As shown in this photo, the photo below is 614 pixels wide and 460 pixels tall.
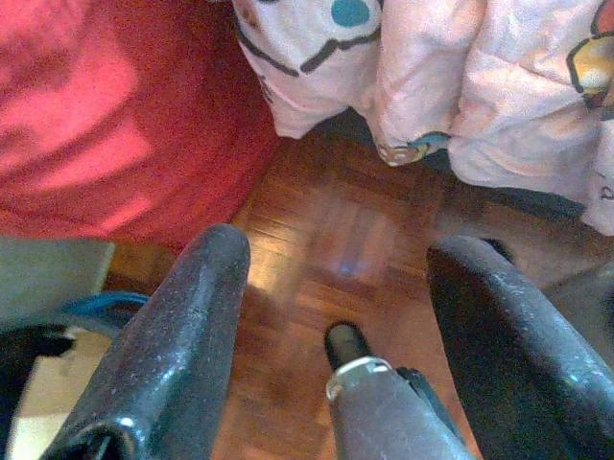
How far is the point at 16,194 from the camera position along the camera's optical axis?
0.971 feet

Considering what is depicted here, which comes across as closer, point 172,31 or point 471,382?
point 471,382

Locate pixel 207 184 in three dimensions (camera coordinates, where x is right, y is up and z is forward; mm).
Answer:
(-126, 58, 490)

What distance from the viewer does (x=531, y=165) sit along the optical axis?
1.065 feet

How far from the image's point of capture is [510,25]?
0.243 metres

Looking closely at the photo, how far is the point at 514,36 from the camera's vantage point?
0.248 m

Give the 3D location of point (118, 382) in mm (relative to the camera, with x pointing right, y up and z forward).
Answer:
(-27, -22, 55)

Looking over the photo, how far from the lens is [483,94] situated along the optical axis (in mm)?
285

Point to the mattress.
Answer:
[360,126]

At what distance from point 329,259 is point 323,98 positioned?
0.321 meters

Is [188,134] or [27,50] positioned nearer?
[27,50]

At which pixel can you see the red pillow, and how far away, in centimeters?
(106, 115), 30.4 centimeters

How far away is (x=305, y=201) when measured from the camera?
659 mm

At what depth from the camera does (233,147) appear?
49.2 centimetres

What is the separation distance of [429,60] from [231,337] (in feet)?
0.914

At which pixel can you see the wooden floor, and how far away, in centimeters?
(336,241), 65.5 centimeters

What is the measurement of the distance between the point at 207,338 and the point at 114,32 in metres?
0.289

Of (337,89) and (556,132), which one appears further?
(337,89)

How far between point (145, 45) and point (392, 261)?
0.483 m

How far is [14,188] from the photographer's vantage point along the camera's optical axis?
0.288 metres
